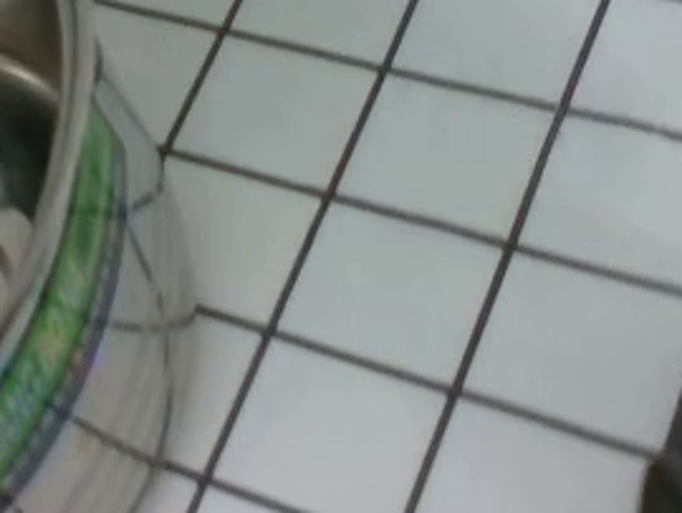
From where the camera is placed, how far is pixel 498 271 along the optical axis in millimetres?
381

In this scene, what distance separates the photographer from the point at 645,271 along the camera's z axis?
0.374m

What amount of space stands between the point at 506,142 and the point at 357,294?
0.055 meters

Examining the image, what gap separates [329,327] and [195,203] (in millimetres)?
53

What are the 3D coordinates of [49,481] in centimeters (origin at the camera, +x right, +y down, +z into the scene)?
(-5.7, 4.4, 29.8)

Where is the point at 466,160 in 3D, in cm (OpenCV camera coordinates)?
(3.2, -2.5, 39.5)

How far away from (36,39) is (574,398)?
0.525ft

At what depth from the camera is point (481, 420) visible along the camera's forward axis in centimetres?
36.5

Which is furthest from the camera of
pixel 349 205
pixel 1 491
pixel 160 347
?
pixel 349 205

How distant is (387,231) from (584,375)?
6.1 cm

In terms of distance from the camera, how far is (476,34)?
1.350 ft

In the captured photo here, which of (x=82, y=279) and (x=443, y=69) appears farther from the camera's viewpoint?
(x=443, y=69)

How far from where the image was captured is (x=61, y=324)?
10.91 inches

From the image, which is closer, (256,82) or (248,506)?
(248,506)

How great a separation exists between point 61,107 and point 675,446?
16.7cm

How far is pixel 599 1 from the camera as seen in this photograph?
40.9 centimetres

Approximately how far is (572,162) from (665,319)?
4.7 cm

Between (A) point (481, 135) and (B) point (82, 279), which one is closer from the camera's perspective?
(B) point (82, 279)

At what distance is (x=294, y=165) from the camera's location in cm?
40.4

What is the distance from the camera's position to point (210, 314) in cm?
39.0

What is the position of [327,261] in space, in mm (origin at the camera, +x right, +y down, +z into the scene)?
(-3, 1, 390)

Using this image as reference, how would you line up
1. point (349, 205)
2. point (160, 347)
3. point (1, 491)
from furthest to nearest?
point (349, 205) → point (160, 347) → point (1, 491)

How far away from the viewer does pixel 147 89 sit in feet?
1.391
